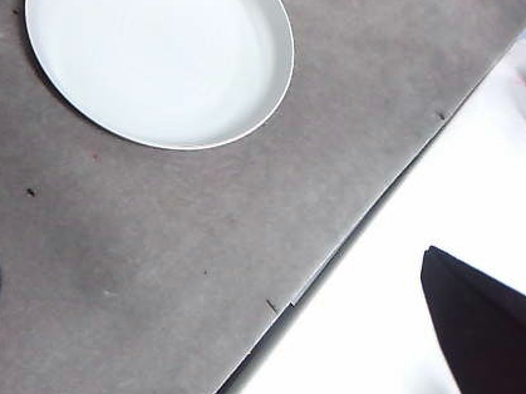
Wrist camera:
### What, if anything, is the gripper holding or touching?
The gripper does not appear to be holding or touching anything.

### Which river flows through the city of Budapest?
The Danube flows through Budapest.

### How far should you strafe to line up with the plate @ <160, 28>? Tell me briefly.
Close to 3.8cm to the left.

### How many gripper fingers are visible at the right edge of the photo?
One finger

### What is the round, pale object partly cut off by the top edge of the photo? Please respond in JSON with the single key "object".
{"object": "plate"}

